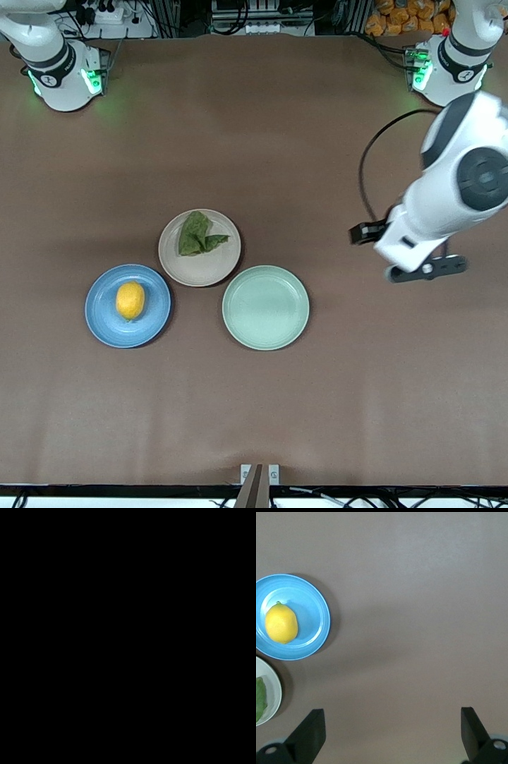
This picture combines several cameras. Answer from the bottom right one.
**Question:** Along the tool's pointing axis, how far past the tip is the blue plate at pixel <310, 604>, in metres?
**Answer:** Looks like 0.382 m.

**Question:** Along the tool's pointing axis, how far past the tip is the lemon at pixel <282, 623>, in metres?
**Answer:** Looks like 0.325 m.

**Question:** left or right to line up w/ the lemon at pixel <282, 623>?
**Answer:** Should be left.

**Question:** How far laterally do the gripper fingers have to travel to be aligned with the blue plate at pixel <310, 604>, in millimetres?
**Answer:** Around 212 mm to the left.

